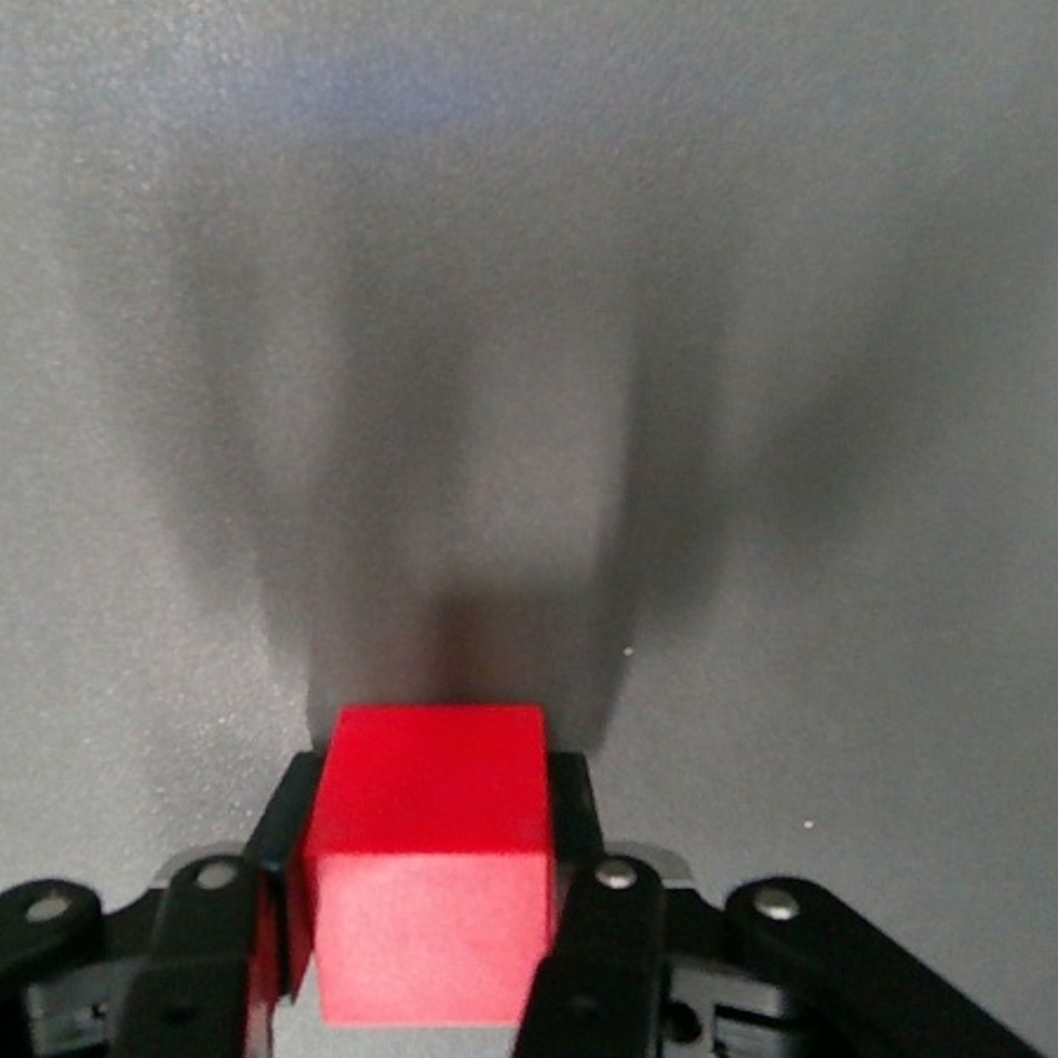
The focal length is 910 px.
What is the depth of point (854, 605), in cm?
15.4
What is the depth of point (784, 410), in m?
0.140
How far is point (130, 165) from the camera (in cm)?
12.0
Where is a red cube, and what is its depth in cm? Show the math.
Pixel: (429, 845)
Edges: (306, 865), (553, 865)
Size in the image = 553 − 306 = 247 px
True size ≈ 3.4 cm
Depth = focal length × true size / size in the image = 910 × 3.4 / 247 = 12.5 cm
